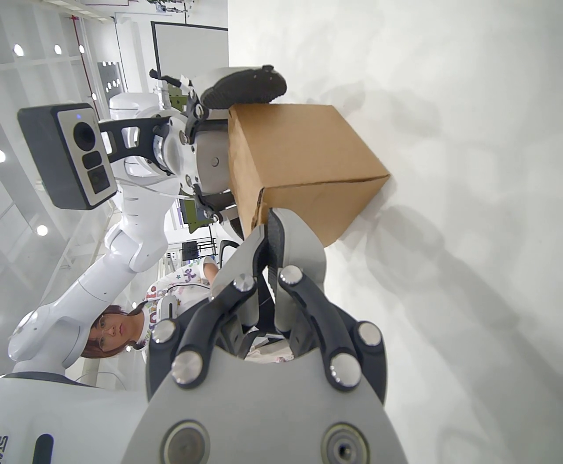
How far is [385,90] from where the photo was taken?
0.122m

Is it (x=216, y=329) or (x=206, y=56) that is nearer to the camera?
(x=216, y=329)

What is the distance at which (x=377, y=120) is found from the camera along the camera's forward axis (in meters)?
0.131

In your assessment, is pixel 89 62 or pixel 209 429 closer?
pixel 209 429

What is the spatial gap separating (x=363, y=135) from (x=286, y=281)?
0.382 feet

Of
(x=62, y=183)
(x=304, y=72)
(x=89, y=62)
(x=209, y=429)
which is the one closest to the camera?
(x=209, y=429)

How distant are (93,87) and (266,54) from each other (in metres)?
6.638

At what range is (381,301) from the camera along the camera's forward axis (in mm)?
151

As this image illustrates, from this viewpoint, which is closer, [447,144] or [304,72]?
[447,144]

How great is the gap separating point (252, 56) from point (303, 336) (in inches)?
14.55

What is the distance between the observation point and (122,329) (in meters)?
0.754

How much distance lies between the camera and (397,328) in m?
0.140

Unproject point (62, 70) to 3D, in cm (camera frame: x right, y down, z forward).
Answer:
(-443.9, -298.3, 384.9)

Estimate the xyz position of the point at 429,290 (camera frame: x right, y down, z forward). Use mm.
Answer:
(86, 42, 113)

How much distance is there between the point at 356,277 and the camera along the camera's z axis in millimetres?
176

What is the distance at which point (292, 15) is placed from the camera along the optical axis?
19.7 cm

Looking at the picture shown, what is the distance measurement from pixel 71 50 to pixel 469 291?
6894 mm

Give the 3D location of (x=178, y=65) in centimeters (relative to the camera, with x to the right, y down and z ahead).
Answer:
(-57.0, -86.3, 116.5)

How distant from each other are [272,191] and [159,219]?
1.202 ft

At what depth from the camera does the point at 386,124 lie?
125 mm

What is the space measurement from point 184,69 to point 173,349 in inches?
59.53

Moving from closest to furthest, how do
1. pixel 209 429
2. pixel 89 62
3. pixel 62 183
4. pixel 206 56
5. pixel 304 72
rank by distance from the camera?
pixel 209 429 < pixel 62 183 < pixel 304 72 < pixel 206 56 < pixel 89 62

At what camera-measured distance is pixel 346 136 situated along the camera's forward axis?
0.142 metres
